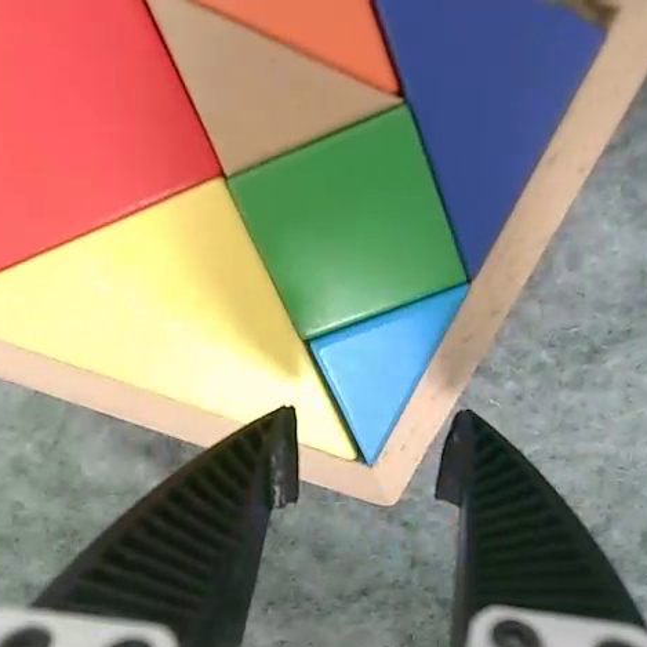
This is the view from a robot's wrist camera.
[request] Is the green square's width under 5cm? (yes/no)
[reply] Yes
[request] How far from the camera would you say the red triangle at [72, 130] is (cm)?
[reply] Approximately 11.5cm
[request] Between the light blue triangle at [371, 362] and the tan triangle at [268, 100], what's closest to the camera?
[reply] The tan triangle
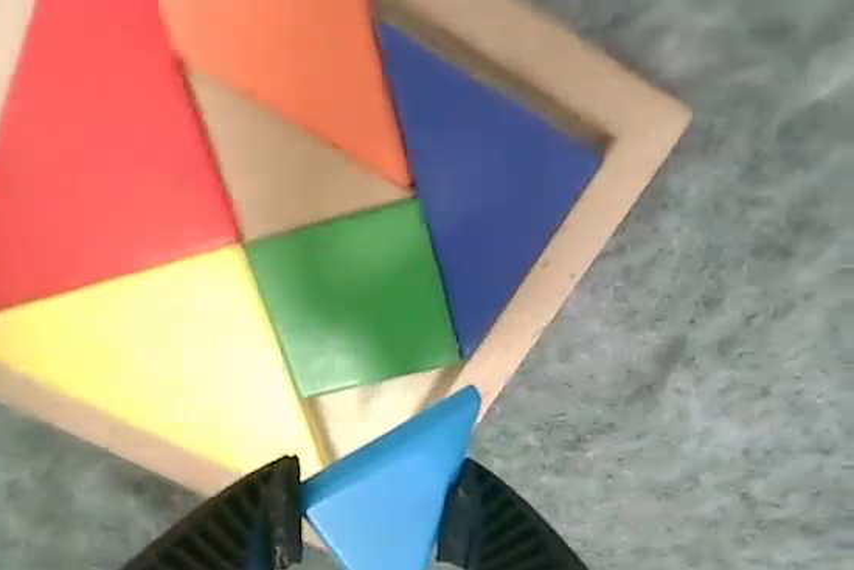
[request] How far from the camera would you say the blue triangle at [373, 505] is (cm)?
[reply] Approximately 11.5cm
